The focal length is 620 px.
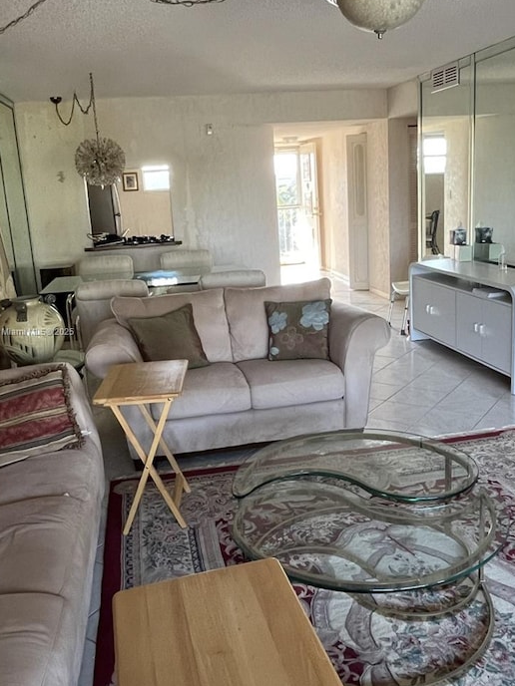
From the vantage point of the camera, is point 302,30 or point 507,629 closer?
point 507,629

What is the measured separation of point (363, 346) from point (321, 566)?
158 cm

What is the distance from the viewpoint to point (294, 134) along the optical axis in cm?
908

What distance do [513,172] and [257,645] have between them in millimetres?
4826

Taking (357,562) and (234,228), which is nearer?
(357,562)

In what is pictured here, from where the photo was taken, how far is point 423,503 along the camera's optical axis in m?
2.36

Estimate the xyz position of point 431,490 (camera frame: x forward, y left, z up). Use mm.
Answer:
(2471, -697, -588)

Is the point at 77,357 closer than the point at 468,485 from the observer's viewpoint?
No

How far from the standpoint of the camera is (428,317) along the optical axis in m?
5.59

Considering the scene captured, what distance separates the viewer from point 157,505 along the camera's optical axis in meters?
3.05

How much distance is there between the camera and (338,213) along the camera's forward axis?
9.43m

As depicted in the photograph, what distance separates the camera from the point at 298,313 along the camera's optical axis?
3.85 meters

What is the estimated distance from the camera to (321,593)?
2358mm

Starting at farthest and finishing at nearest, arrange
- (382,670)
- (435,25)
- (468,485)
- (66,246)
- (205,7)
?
(66,246), (435,25), (205,7), (468,485), (382,670)

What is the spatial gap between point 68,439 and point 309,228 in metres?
8.92

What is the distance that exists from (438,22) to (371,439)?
3.14m

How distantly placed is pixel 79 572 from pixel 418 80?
20.3ft

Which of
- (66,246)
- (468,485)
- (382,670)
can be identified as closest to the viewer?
(382,670)

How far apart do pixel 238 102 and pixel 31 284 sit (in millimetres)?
3188

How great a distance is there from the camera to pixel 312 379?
3.49 meters

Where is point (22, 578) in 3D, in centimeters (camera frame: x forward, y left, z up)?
(179, 67, -68)

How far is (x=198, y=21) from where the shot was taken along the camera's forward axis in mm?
3891

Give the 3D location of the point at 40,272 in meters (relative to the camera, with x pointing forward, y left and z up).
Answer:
(7.16, 2.52, 0.82)
